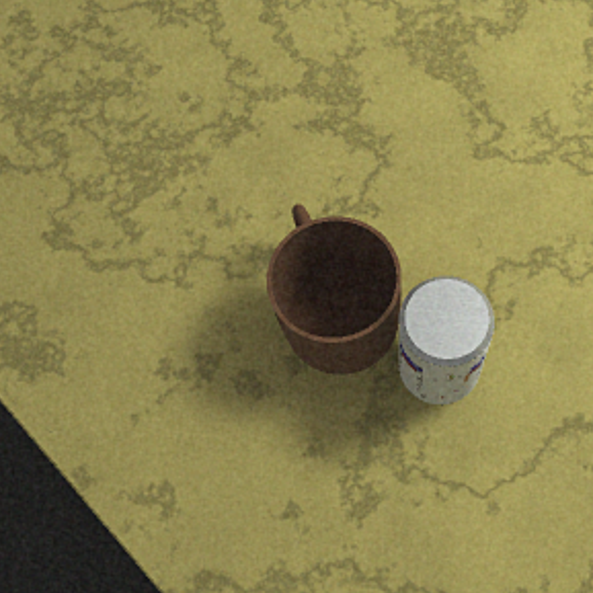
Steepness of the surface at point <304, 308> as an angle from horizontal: 1 degree
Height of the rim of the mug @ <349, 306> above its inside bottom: 9cm
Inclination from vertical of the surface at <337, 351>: 0 degrees
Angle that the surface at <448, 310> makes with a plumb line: 90 degrees
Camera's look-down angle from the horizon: 69 degrees
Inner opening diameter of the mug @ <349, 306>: 9cm
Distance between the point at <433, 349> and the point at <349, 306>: 15cm
